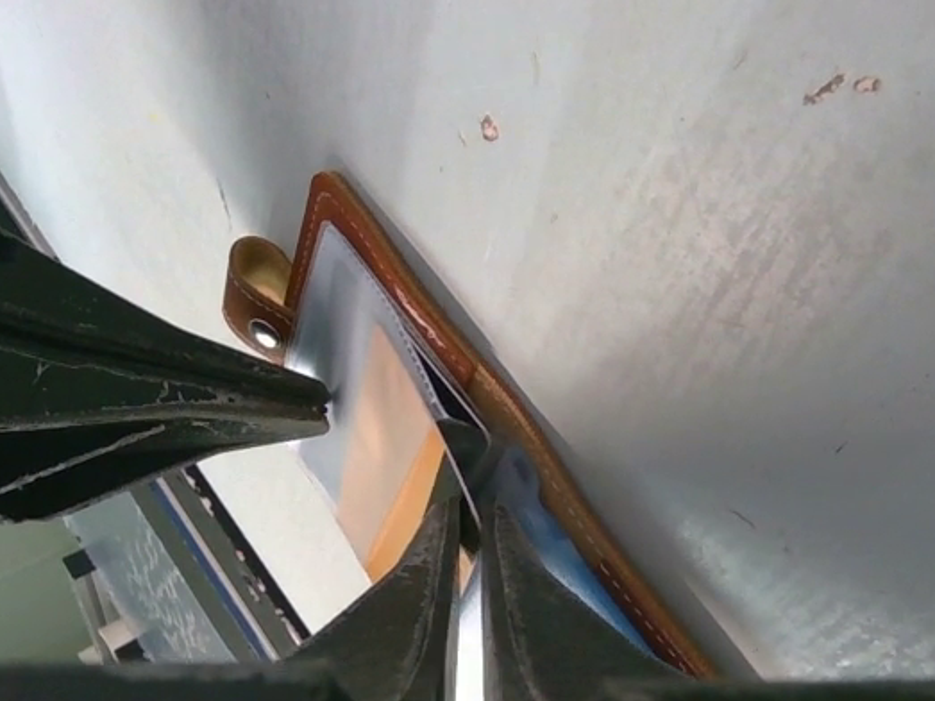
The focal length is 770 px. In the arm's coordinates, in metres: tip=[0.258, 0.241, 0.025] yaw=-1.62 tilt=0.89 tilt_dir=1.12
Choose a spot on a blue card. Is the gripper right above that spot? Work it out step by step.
Blue card: pixel (555, 537)
Going straight down, the gripper lands at: (525, 486)
Gap right in the image ≈ 0.015 m
Gap up in the image ≈ 0.000 m
Image right, in the arm's axes = (cos(yaw), sin(yaw)) = (cos(-1.62), sin(-1.62)) = (-0.049, -0.999)
Image up, in the arm's axes = (-sin(yaw), cos(yaw)) = (0.999, -0.049)
Move = gap right * image right + gap up * image up = 0.015 * (-0.049, -0.999) + 0.000 * (0.999, -0.049) = (-0.001, -0.015) m
Goal = tip + move = (0.258, 0.241) + (-0.001, -0.015) = (0.257, 0.226) m
Length of the move = sqrt((-0.001)^2 + (-0.015)^2) = 0.015 m
Lined up (within 0.02 m)? 0.015 < 0.02, so yes
